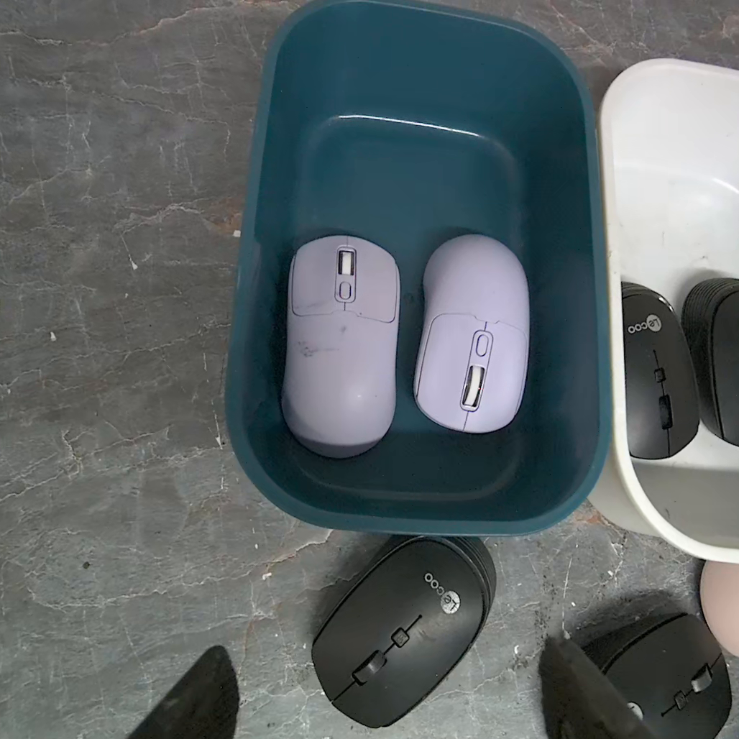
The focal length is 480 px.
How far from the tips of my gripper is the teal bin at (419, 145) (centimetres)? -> 28.9 centimetres.
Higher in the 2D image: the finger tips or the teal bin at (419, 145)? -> The teal bin at (419, 145).
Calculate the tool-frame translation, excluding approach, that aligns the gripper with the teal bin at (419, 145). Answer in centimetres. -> Right by 1.8 centimetres, up by 8.9 centimetres.
